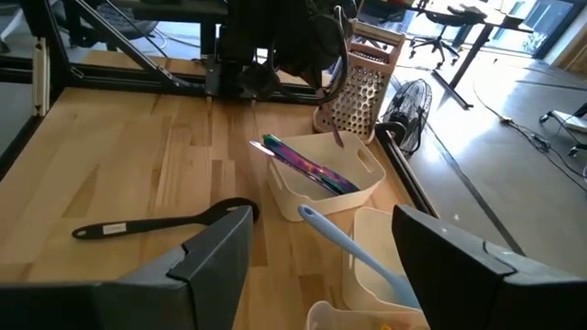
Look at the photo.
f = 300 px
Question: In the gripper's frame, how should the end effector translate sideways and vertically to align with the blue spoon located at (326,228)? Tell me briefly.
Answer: You'd move 2.4 centimeters right and 15.1 centimeters down.

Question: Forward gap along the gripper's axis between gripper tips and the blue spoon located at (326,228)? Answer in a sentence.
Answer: Counting only the direction the gripper points, the blue spoon located at (326,228) is ahead of the jaw tips by 22.8 centimeters.

